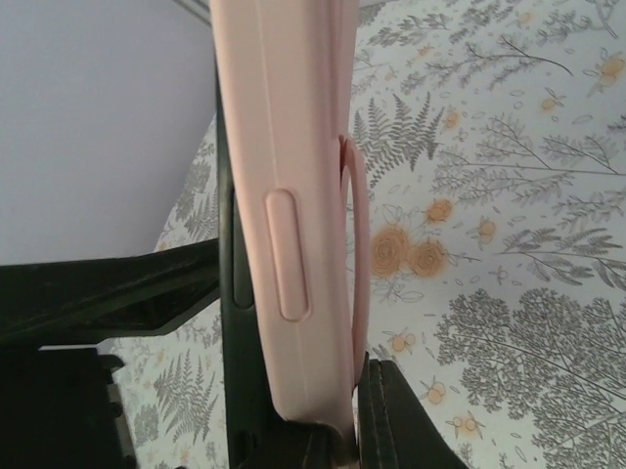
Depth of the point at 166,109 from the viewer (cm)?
72.2cm.

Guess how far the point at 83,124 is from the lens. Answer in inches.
26.0in.

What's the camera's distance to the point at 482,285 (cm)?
27.8cm.

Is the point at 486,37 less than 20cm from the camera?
No.

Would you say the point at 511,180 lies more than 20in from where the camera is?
No.

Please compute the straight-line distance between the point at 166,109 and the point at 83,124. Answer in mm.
127mm.

